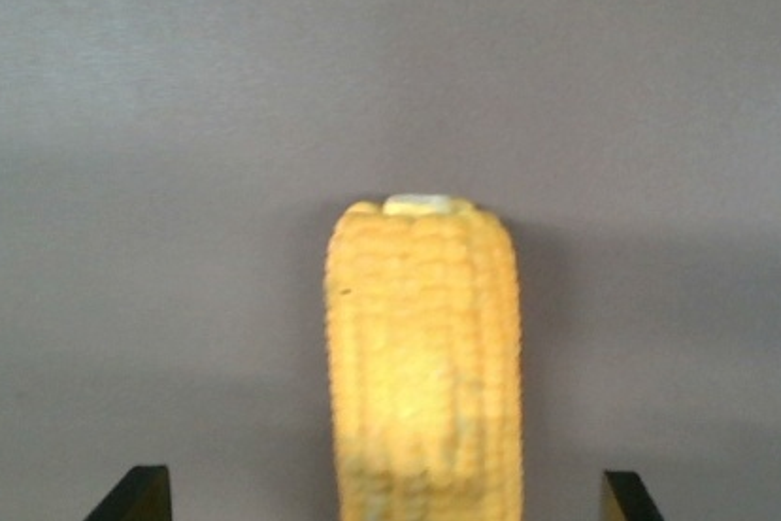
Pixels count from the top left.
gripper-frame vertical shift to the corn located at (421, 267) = 4.8 cm up
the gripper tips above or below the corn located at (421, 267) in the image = below
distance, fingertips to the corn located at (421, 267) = 5.0 cm
